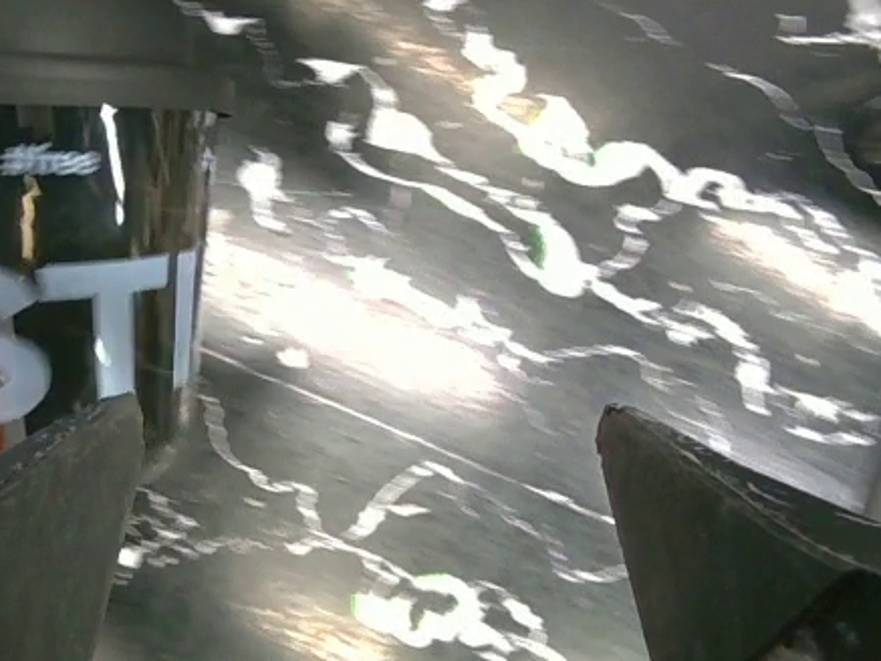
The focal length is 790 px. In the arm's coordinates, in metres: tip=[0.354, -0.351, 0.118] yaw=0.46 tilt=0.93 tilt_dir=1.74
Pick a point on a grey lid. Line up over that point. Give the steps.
Grey lid: pixel (41, 33)
Spot straight below the gripper: (260, 386)
Error right in the picture ≈ -0.060 m
Error up in the picture ≈ 0.069 m
Picture right, in the arm's axes = (cos(yaw), sin(yaw)) = (cos(0.46), sin(0.46)) = (0.896, 0.444)
Picture up, in the arm's axes = (-sin(yaw), cos(yaw)) = (-0.444, 0.896)
Move = error right × picture right + error up × picture up = -0.060 × (0.896, 0.444) + 0.069 × (-0.444, 0.896) = (-0.084, 0.035) m
New position = tip + move = (0.354, -0.351) + (-0.084, 0.035) = (0.270, -0.316) m
Distance to move = √((-0.084)² + 0.035²) = 0.091 m
Lined up before the move (within 0.02 m)? 0.091 ≥ 0.02, so no
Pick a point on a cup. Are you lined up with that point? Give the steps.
Cup: pixel (17, 117)
Spot straight below the gripper: (260, 386)
Error right in the picture ≈ -0.063 m
Error up in the picture ≈ 0.053 m
Picture right, in the arm's axes = (cos(yaw), sin(yaw)) = (cos(0.46), sin(0.46)) = (0.896, 0.444)
Picture up, in the arm's axes = (-sin(yaw), cos(yaw)) = (-0.444, 0.896)
Move = error right × picture right + error up × picture up = -0.063 × (0.896, 0.444) + 0.053 × (-0.444, 0.896) = (-0.080, 0.020) m
New position = tip + move = (0.354, -0.351) + (-0.080, 0.020) = (0.274, -0.331) m
Distance to move = √((-0.080)² + 0.020²) = 0.082 m
Lined up (within 0.02 m)? 0.082 ≥ 0.02, so no
